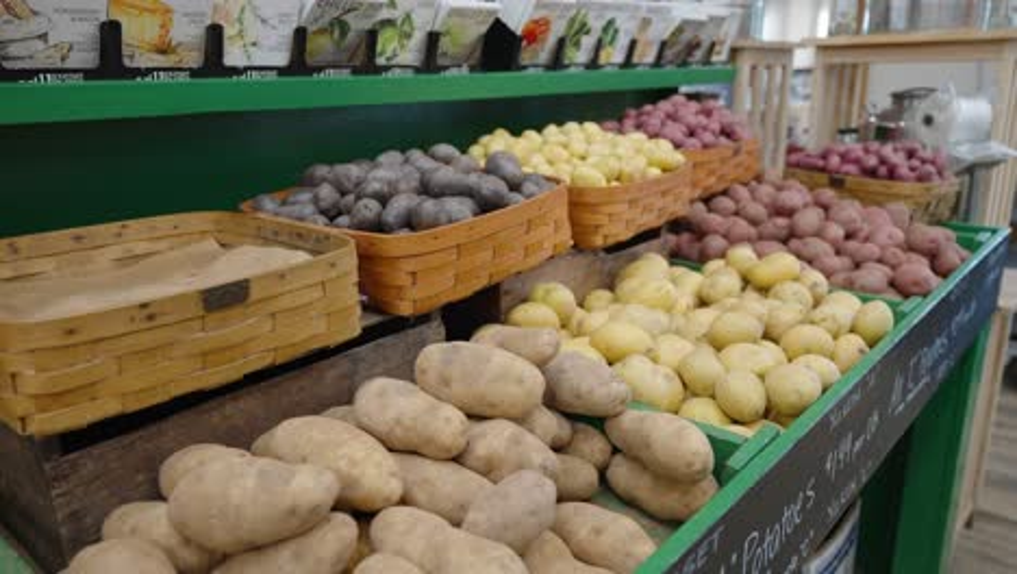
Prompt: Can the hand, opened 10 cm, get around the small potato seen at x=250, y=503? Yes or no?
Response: yes

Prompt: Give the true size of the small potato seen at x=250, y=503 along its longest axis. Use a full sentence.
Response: The actual length of the small potato seen at x=250, y=503 is close to 11.8 cm.

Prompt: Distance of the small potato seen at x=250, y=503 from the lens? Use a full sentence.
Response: Measured from the camera, the small potato seen at x=250, y=503 is 79.9 cm away.

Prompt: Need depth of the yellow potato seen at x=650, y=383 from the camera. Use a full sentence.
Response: The yellow potato seen at x=650, y=383 lies at roughly 113.2 cm from the camera.

